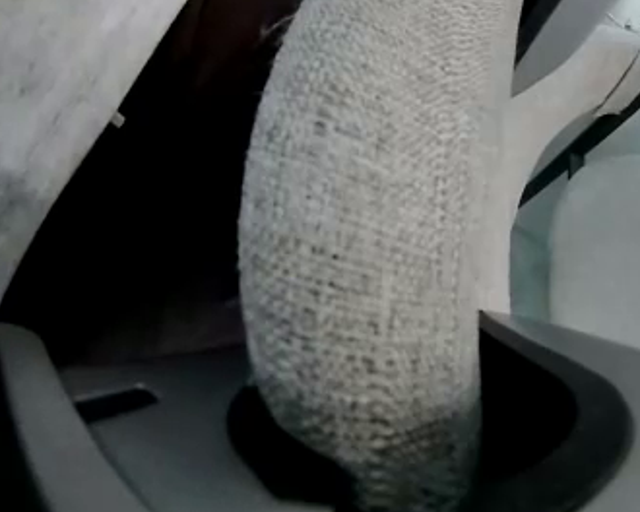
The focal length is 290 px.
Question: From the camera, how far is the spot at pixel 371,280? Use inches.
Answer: Roughly 2.8 inches from the viewpoint.

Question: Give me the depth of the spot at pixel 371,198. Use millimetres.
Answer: Maybe 68 millimetres.

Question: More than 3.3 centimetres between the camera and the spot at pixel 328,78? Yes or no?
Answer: yes

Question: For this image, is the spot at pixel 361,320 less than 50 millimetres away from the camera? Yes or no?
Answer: no

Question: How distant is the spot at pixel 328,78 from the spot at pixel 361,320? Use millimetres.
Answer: About 59 millimetres.

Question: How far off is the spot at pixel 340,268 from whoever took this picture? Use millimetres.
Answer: The depth is 70 millimetres.

